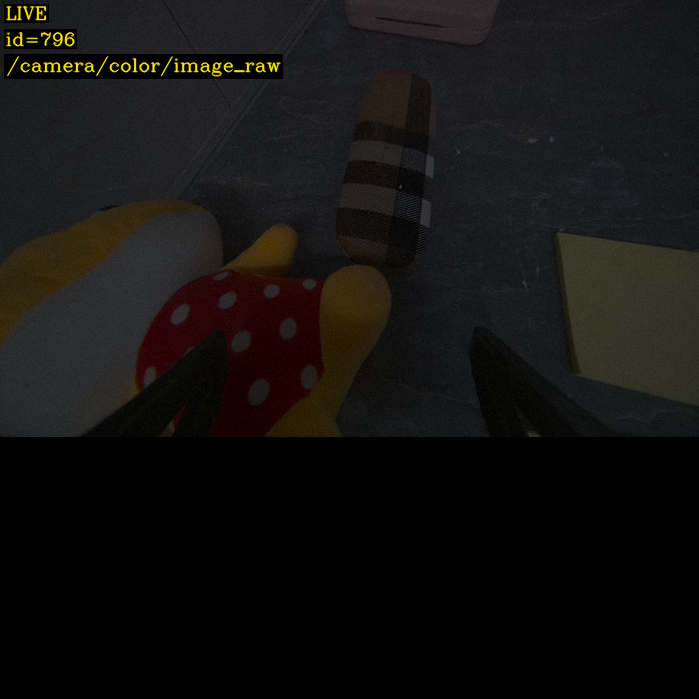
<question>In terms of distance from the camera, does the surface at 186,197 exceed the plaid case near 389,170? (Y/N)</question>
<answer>Y</answer>
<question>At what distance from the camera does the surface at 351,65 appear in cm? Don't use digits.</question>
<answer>Twenty-seven centimetres</answer>
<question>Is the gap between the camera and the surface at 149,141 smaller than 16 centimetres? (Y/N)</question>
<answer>N</answer>
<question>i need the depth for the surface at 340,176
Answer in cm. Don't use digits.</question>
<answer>Twenty-one centimetres</answer>
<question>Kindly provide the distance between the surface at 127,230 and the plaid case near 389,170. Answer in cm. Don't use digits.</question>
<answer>Fourteen centimetres</answer>
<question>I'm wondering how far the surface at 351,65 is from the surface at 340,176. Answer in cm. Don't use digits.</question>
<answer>Fourteen centimetres</answer>
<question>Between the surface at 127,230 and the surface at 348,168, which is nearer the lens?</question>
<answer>The surface at 127,230</answer>
